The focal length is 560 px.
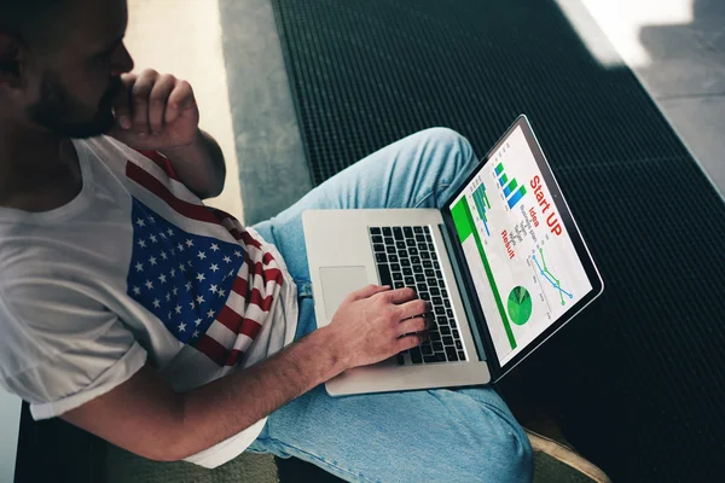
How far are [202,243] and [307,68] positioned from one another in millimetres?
1413

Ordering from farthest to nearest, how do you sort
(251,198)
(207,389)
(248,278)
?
(251,198) > (248,278) > (207,389)

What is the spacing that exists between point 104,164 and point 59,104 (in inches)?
6.2

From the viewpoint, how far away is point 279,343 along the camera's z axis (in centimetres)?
113

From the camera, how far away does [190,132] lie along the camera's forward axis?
1.08m

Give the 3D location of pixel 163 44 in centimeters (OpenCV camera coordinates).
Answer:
(-83, -83, 232)

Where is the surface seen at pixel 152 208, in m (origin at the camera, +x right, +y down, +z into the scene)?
(-0.38, -0.06, 1.01)

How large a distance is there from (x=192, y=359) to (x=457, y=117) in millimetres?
1527

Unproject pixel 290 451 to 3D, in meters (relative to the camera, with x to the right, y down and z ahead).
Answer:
(-0.14, 0.42, 1.11)

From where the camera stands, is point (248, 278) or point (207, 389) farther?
point (248, 278)

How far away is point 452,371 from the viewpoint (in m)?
1.14

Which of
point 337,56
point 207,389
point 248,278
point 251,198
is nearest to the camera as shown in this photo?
point 207,389

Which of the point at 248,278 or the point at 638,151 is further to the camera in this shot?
the point at 638,151

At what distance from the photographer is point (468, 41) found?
2422mm

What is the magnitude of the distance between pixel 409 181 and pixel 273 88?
110cm

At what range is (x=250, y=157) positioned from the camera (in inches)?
81.2

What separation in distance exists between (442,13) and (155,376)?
217 cm

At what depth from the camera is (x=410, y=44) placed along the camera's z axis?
7.84 feet

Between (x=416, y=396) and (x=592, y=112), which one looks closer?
(x=416, y=396)

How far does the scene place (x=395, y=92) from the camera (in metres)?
2.24

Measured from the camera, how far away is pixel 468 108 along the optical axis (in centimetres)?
222

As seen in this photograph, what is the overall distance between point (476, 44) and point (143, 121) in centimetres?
179

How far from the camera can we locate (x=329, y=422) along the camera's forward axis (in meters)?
1.06
